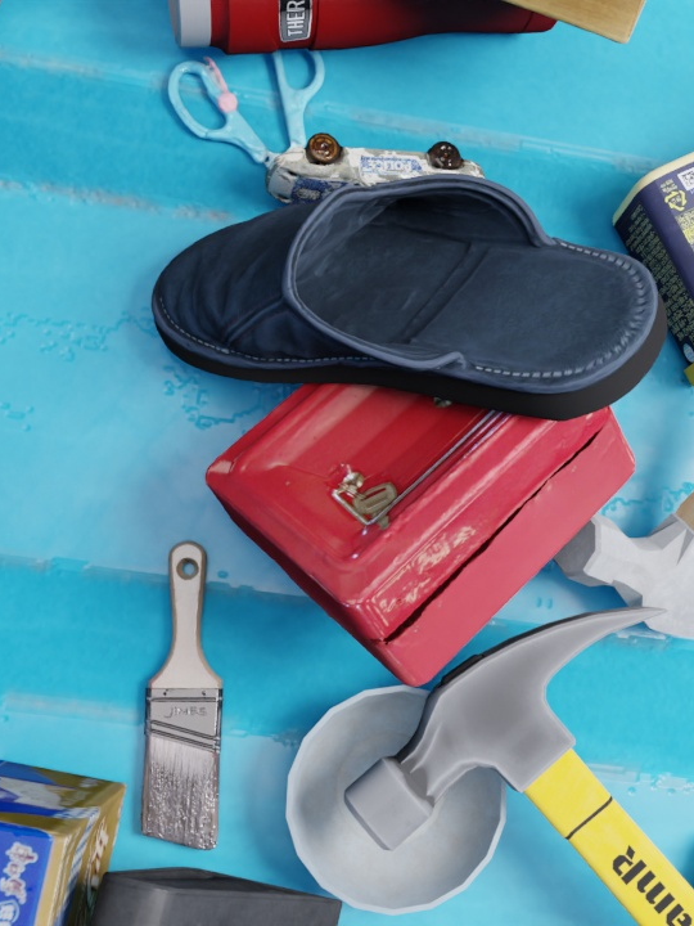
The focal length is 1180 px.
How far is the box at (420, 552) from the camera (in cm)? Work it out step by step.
Edges: (365, 650), (606, 408)
Physical span ~ 15.9 cm
Apparent span = sqrt((606 - 365)**2 + (650 - 408)**2) = 342 px
Depth = focal length * physical span / apparent span = 1180 * 15.9 / 342 = 54.9 cm
